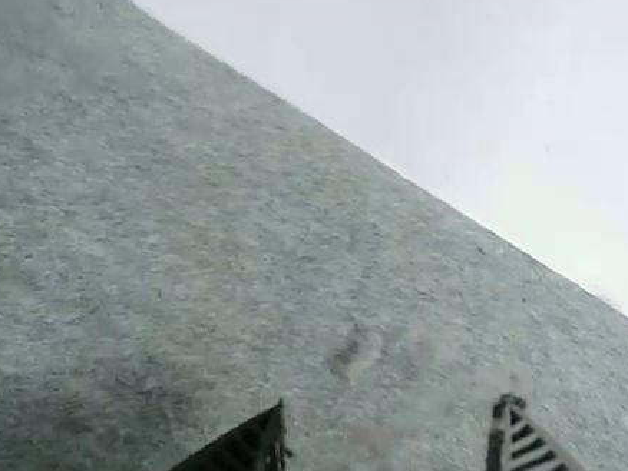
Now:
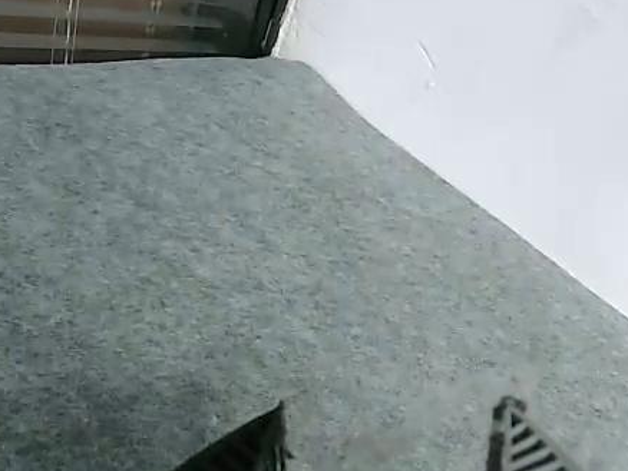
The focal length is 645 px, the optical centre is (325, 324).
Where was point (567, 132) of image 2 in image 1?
[361, 8]
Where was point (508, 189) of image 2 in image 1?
[311, 79]
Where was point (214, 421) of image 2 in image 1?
out of view
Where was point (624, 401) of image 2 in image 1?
[446, 281]
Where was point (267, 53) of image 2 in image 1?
out of view
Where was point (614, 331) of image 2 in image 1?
[431, 215]
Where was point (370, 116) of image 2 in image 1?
[152, 9]
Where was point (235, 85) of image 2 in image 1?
out of view
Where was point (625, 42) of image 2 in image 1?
out of view
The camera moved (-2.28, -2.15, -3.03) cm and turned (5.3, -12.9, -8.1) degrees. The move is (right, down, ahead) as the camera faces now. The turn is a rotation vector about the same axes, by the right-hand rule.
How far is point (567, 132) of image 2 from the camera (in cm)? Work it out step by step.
In image 1: (361, 8)
Lens distortion: small
Without the rotation = (361, 8) rotated by (-5.3, 12.9, 8.1) degrees = (547, 85)
Parallax in y = 85 − 132 = -47 px
Pixels from centre = 85 − 324 = -239 px
Depth = (focal length × move down − pixels from centre × move ahead) / parallax = (645 × (-2.15) − (-239) × (-3.03)) / (-47) = (-1386.75 − 724.17) / (-47) = -2110.92 / (-47) = 44.9 cm
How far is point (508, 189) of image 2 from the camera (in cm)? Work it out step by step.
In image 1: (311, 79)
Lens distortion: small
Without the rotation = (311, 79) rotated by (-5.3, 12.9, 8.1) degrees = (487, 150)
Parallax in y = 150 − 189 = -39 px
Pixels from centre = 150 − 324 = -174 px
Depth = (focal length × move down − pixels from centre × move ahead) / parallax = (645 × (-2.15) − (-174) × (-3.03)) / (-39) = (-1386.75 − 527.22) / (-39) = -1913.97 / (-39) = 49.1 cm
